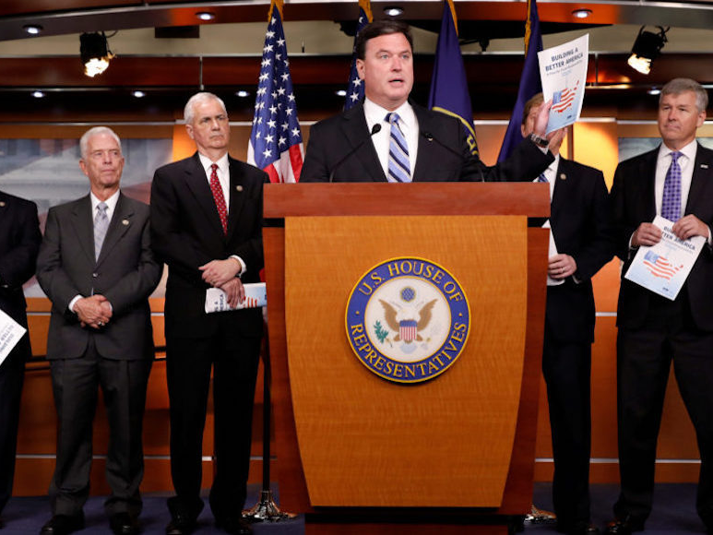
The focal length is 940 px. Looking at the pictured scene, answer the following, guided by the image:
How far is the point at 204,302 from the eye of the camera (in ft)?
13.5

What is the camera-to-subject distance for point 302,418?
2.11 meters

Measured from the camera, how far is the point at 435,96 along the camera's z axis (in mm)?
4745

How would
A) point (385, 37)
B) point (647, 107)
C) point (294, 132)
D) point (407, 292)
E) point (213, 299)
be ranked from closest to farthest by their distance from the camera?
point (407, 292)
point (385, 37)
point (213, 299)
point (294, 132)
point (647, 107)

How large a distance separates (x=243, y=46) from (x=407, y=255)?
4482 millimetres

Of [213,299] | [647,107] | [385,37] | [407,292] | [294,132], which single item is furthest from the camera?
[647,107]

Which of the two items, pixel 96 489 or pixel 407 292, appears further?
pixel 96 489

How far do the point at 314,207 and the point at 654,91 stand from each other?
158 inches

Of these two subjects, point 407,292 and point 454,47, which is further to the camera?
point 454,47

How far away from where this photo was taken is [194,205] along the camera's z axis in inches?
166

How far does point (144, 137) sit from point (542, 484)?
3.29 metres

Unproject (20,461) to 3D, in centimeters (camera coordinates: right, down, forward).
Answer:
(-201, 116, 562)

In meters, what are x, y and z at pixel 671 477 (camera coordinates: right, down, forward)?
(1.92, 1.28, 5.72)

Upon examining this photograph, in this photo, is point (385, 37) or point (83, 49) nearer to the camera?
point (385, 37)

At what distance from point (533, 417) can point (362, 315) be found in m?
0.50

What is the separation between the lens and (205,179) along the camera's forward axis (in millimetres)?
4267

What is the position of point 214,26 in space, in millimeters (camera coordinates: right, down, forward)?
(-951, -1614, 6284)

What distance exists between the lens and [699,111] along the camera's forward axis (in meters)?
4.18

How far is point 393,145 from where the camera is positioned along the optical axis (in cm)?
268

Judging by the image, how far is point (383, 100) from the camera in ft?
8.87

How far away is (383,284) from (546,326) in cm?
223

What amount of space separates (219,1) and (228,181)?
104 cm

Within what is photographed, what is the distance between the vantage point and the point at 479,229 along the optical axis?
6.87ft
